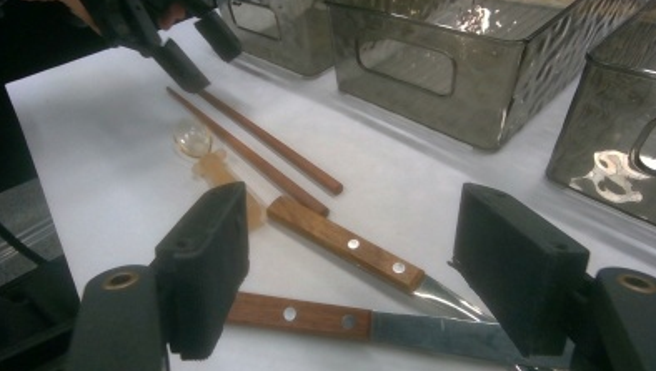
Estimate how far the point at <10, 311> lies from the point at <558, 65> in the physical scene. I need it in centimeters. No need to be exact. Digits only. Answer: 40
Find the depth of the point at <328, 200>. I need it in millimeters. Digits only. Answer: 229
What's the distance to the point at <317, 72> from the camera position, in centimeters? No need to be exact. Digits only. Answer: 34
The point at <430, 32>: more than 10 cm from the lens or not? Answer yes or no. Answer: Yes.
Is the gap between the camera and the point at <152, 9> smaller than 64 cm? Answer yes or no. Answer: Yes.
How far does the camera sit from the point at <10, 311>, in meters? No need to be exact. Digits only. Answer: 0.24
